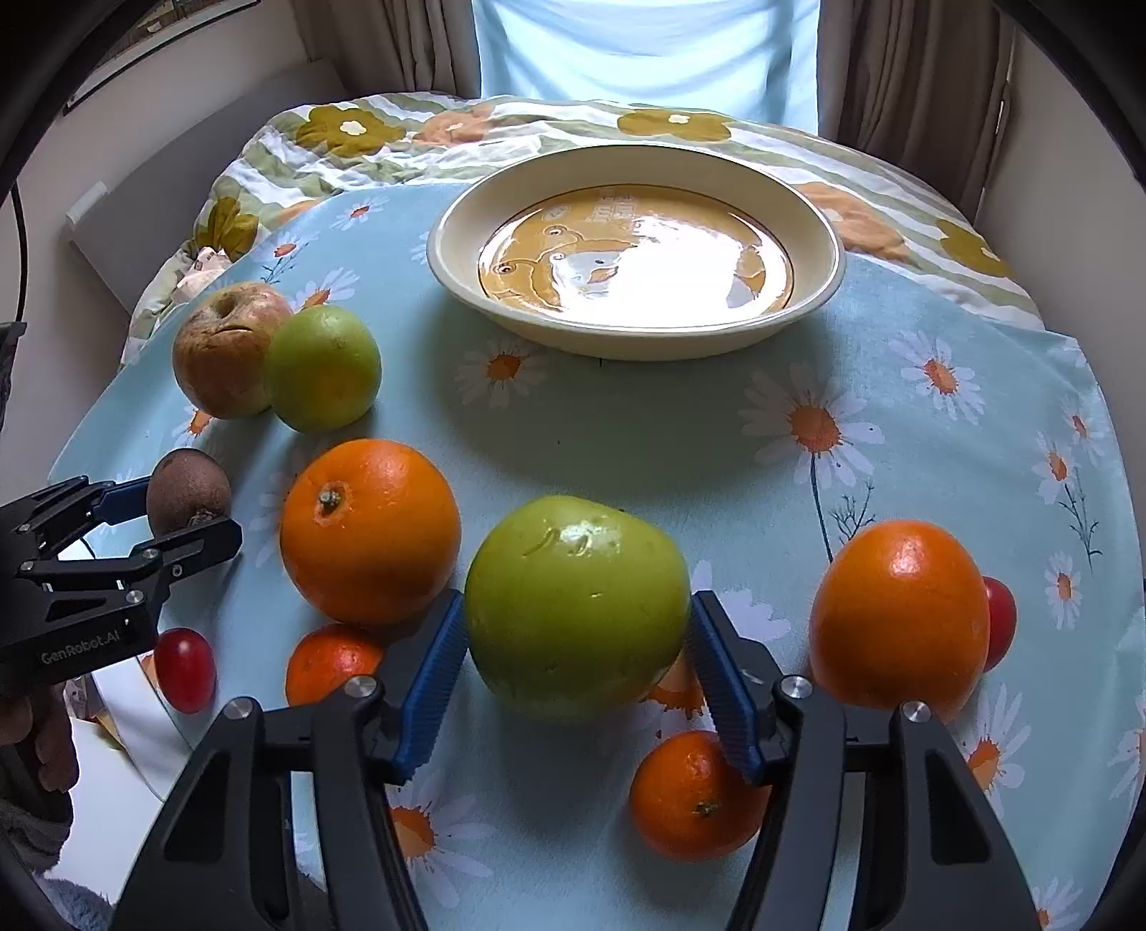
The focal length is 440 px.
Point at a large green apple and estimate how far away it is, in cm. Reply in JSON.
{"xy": [574, 589], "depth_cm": 8.6}
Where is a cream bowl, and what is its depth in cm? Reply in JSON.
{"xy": [455, 243], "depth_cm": 18.8}
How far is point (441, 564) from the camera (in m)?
0.118
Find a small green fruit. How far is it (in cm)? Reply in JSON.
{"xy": [324, 360], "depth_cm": 13.7}
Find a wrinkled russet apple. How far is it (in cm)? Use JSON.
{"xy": [220, 347], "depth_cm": 13.8}
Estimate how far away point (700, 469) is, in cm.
14.8
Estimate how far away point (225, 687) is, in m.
0.122
